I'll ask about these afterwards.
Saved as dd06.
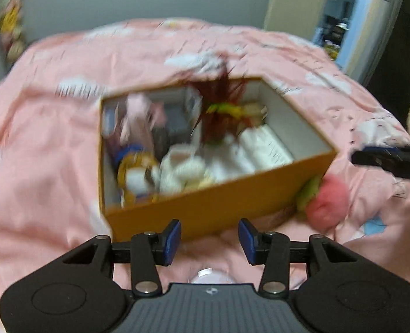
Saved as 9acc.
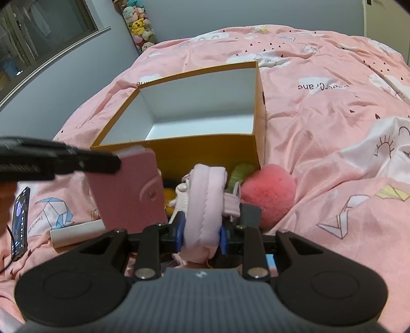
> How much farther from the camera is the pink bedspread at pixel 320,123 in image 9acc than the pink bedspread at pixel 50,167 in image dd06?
48 millimetres
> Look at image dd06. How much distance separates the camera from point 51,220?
202 millimetres
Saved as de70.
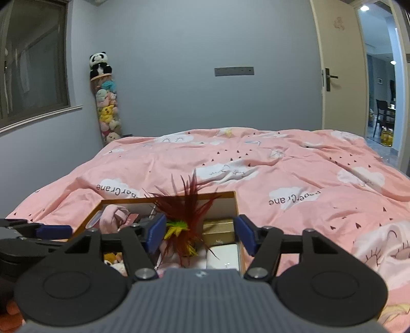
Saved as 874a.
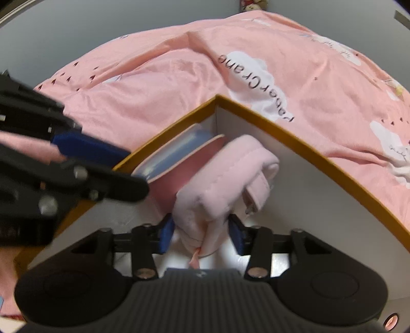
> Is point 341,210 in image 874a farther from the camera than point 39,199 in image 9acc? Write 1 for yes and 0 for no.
0
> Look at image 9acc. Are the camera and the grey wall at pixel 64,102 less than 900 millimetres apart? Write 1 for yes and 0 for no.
0
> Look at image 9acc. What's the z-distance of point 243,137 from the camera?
210 millimetres
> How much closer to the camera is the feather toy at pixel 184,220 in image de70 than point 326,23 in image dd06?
2757 millimetres
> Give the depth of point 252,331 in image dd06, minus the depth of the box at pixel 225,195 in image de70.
-311 millimetres
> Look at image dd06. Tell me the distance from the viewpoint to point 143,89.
318 millimetres
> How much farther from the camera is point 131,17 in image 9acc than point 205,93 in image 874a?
1241 millimetres
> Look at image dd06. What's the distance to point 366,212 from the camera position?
258 millimetres
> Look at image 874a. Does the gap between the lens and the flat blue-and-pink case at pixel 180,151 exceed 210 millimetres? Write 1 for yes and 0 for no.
0
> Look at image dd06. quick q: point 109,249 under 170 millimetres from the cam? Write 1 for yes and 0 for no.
1
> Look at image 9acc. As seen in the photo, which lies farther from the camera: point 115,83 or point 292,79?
point 115,83
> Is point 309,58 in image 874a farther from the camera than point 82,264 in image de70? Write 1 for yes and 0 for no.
1
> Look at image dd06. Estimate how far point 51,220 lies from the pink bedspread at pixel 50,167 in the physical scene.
78 millimetres
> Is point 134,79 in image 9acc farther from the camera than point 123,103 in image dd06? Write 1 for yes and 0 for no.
1
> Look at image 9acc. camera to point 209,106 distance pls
437 millimetres
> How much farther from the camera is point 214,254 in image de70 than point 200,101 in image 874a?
61 millimetres
